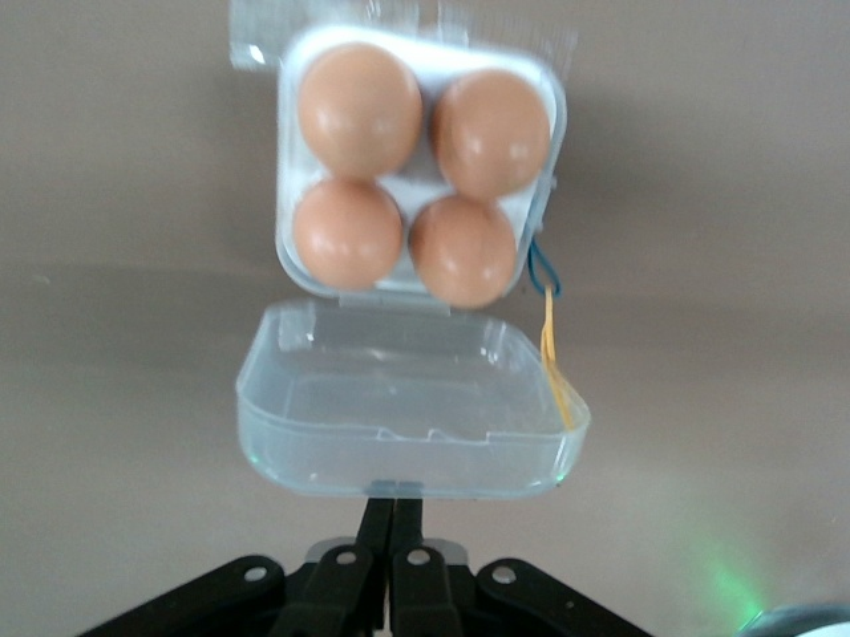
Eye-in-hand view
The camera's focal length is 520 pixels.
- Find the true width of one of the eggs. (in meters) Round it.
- Somewhere near 0.04 m.
